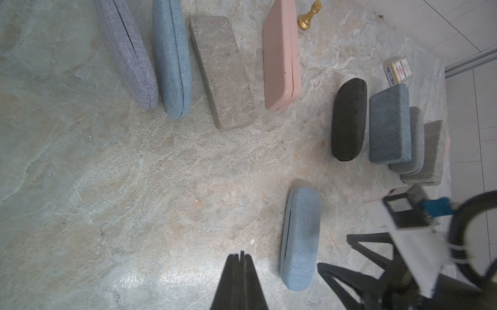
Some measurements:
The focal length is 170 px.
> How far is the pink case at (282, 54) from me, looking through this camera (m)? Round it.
0.26m
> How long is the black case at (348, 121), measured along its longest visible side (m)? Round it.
0.16m
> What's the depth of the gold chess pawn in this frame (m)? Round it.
0.35m
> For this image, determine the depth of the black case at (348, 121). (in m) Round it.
0.34m
